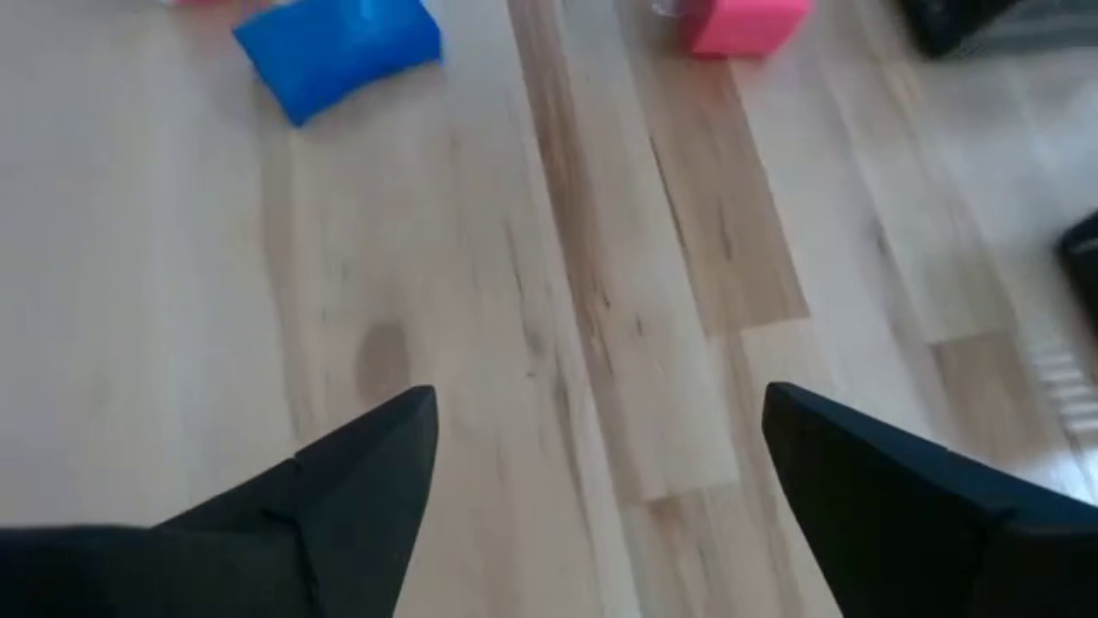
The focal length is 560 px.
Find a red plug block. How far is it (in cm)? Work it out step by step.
Pixel: (729, 26)
Edges: (681, 28), (795, 28)
Size in the image = 795 − 681 = 114 px
Real size ≈ 4.4 cm
Depth = focal length × real size / size in the image = 560 × 4.4 / 114 = 21.6 cm
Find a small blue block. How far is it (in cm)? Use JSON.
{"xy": [326, 45], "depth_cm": 19.0}
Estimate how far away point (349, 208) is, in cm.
19.3
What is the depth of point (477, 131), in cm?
20.9
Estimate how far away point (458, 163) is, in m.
0.20
